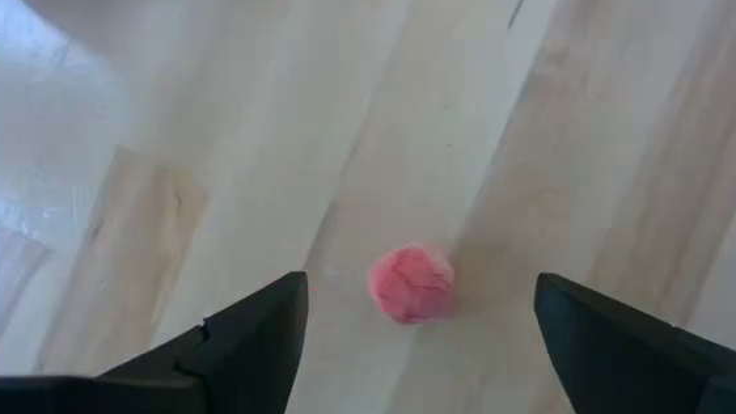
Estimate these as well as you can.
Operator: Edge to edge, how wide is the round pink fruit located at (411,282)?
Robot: It's about 2.9cm across.
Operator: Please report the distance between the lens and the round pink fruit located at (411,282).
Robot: Roughly 13.9cm.
